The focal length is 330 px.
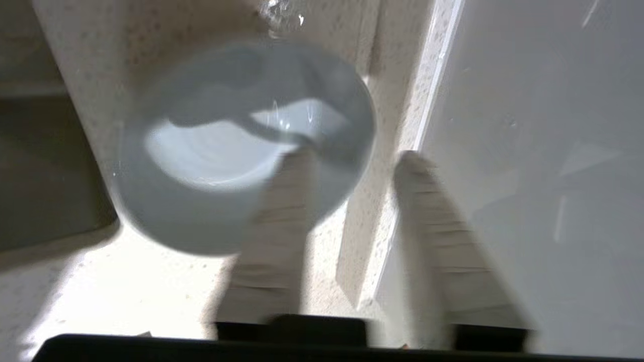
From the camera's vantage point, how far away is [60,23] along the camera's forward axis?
138 mm

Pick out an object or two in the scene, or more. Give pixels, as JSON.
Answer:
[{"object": "pale blue-grey bowl", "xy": [241, 146]}, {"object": "speckled counter", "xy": [125, 292]}]

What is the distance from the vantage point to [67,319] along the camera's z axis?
0.21 m
